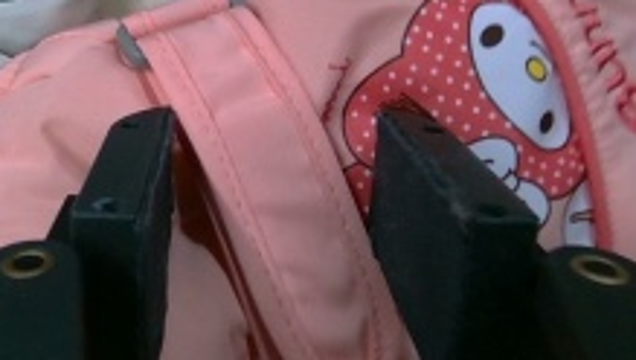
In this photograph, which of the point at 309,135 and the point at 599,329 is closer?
the point at 599,329

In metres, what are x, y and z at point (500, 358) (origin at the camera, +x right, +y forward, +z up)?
(0.020, 0.077, -0.020)

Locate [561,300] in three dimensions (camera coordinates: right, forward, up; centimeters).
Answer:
(2.3, 6.8, -1.1)

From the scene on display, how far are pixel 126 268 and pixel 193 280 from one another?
0.024 metres

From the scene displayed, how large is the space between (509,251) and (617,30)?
0.227 ft

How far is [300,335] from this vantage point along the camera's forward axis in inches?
3.58

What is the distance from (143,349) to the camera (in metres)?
0.071

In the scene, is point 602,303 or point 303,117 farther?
point 303,117

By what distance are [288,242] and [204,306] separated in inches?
0.60

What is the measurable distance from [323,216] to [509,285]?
0.027 m

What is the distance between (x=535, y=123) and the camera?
0.377ft

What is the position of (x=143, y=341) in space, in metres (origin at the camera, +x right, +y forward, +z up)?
(-0.020, 0.070, -0.018)

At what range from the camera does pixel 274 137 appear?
3.51 inches

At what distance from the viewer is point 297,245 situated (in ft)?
0.295

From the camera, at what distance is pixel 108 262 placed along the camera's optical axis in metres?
0.067

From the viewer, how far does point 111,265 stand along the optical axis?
0.067 meters

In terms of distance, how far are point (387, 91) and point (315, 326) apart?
36 mm

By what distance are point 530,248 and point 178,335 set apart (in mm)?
47

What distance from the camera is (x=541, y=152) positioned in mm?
110

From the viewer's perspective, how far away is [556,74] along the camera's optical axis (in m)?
0.117
